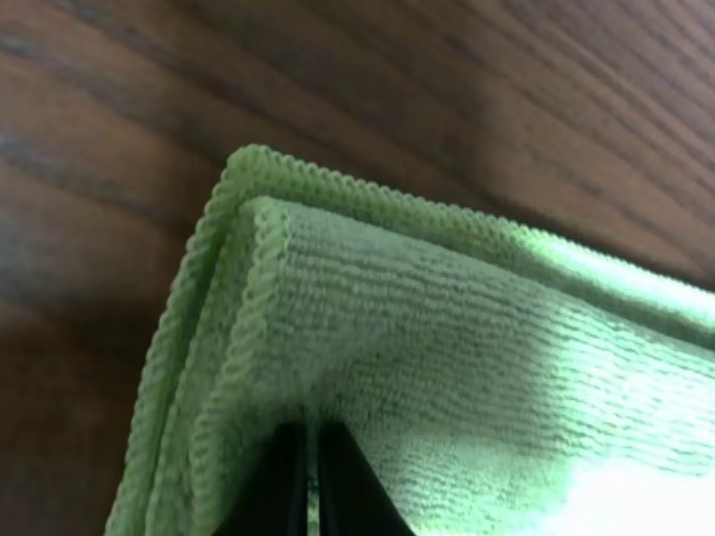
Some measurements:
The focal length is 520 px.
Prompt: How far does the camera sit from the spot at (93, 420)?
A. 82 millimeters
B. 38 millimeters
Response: A.

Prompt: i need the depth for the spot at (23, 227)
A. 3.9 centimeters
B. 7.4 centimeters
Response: B.

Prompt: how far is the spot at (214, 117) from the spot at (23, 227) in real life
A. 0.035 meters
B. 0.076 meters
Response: A.

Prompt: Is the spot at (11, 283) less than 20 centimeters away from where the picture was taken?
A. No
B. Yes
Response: B.

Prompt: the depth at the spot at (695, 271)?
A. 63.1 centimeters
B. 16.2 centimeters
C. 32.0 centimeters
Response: B.

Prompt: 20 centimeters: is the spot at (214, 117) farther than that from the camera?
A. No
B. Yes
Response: A.

